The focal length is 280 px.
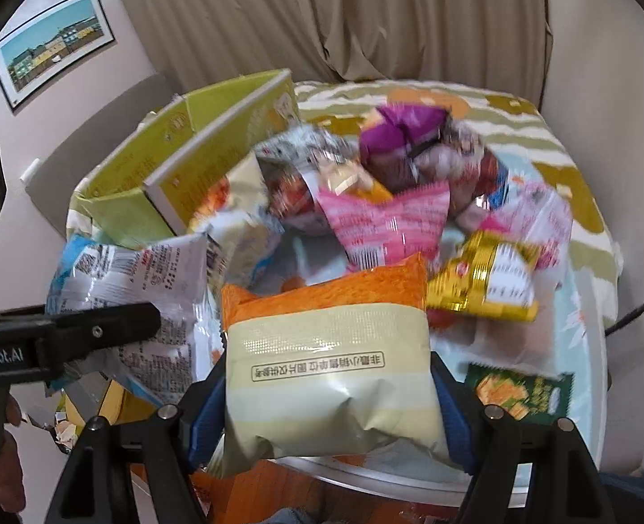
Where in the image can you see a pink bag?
(386, 220)

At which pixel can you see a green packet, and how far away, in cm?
[525,391], 13.8 cm

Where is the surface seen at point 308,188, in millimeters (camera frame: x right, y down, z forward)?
(-11, -59, 218)

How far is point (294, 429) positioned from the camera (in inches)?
2.89

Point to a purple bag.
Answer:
(400, 131)

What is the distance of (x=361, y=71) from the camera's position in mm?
1023

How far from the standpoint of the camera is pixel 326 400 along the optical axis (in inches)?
2.92

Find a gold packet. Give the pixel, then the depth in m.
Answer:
(485, 279), 0.144 m

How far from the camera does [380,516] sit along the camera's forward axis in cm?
55.3

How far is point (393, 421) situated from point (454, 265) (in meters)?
0.124

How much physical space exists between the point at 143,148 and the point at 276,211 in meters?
0.358

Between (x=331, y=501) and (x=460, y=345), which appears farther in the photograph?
(x=331, y=501)

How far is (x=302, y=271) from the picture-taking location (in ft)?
0.846

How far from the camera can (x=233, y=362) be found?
0.089m

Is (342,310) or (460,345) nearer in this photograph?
(342,310)

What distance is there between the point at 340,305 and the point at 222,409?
57 mm

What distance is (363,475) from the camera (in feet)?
0.465

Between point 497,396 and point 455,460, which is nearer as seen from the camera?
point 455,460

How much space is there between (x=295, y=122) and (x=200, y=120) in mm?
213

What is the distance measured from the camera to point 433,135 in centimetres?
22.4

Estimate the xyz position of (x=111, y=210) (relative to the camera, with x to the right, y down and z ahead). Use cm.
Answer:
(-25.9, -6.9, 26.2)
